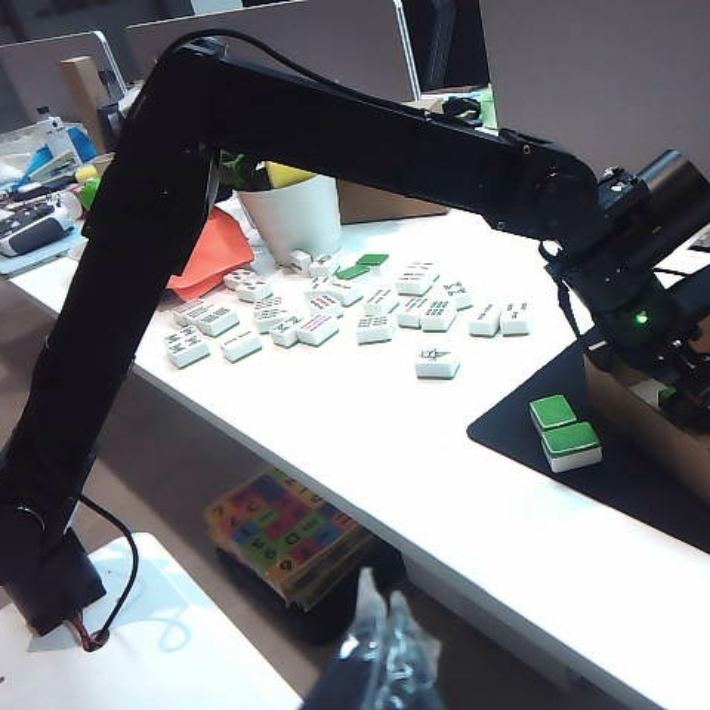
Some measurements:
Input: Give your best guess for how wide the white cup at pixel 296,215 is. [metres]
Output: 0.130 m
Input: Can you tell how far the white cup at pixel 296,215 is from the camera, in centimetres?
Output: 103.9 cm
